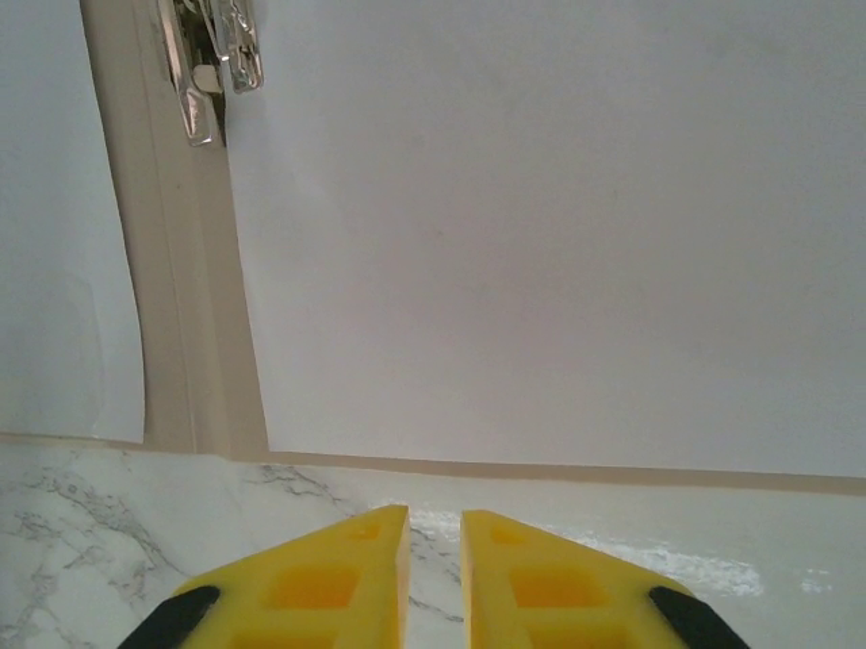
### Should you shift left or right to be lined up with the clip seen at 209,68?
It's left for the clip seen at 209,68.

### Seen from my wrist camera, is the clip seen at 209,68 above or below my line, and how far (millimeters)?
You need 77mm up.

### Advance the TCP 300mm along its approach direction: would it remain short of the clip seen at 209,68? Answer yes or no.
No.

